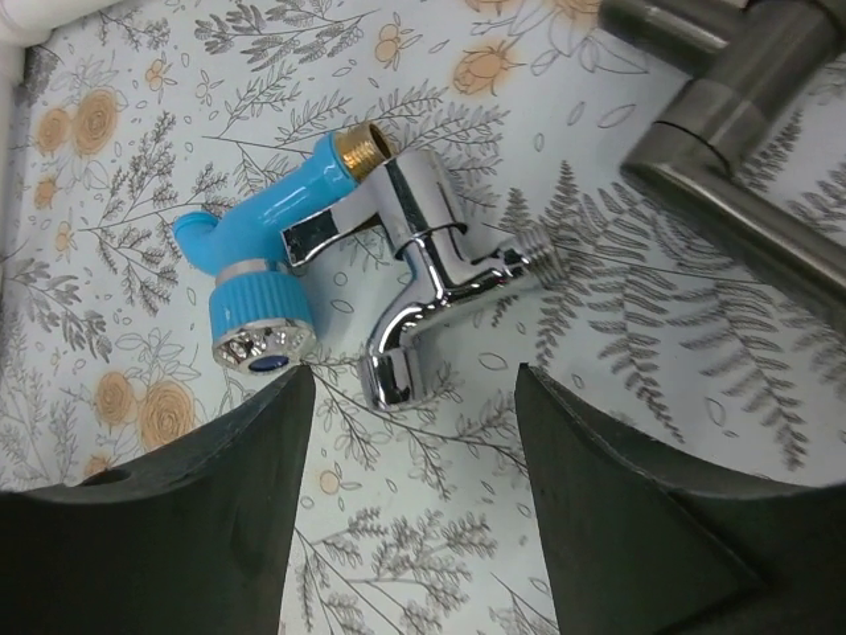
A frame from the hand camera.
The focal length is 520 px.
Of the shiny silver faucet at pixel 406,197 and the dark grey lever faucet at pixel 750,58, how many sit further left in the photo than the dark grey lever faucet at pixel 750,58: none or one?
one

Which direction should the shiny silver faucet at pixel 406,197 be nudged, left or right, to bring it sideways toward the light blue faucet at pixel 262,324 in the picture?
left

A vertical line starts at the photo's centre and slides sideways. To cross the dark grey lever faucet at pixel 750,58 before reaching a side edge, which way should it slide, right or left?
right

